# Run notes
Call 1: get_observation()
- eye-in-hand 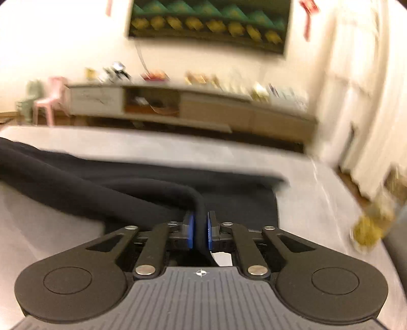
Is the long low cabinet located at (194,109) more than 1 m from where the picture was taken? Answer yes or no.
Yes
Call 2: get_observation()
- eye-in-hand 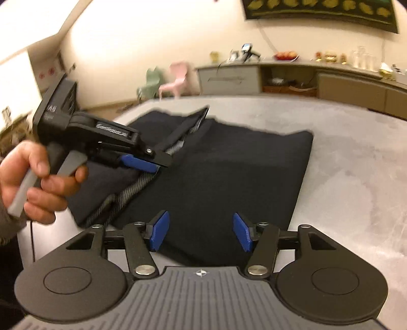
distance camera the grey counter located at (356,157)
In this image, the depth of the grey counter located at (356,157) is roughly 0.24 m.
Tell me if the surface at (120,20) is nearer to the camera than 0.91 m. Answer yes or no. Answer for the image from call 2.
No
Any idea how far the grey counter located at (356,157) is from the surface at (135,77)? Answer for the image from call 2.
The real-world distance between the grey counter located at (356,157) and the surface at (135,77) is approximately 2.81 m.
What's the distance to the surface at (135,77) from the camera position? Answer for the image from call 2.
Relative to the camera, the surface at (135,77) sits at a depth of 2.42 m.
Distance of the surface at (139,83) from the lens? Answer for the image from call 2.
The range from the camera to the surface at (139,83) is 2.47 m.
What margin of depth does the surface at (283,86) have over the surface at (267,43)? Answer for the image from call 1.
The camera's distance to the surface at (283,86) is greater than its distance to the surface at (267,43) by 0.30 m.
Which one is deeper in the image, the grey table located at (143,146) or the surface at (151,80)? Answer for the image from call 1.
Of the surface at (151,80) and the grey table located at (143,146), the one farther from the camera is the surface at (151,80).
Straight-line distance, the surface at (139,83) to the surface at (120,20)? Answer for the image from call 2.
Between the surface at (139,83) and the surface at (120,20), the distance is 1.02 m.
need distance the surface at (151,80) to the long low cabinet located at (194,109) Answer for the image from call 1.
Taking depth into account, the surface at (151,80) and the long low cabinet located at (194,109) are 0.46 m apart.
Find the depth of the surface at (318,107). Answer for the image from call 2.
The surface at (318,107) sits 0.41 m from the camera.
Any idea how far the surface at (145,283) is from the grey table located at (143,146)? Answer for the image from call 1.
The Euclidean distance from the surface at (145,283) to the grey table located at (143,146) measures 0.45 m.
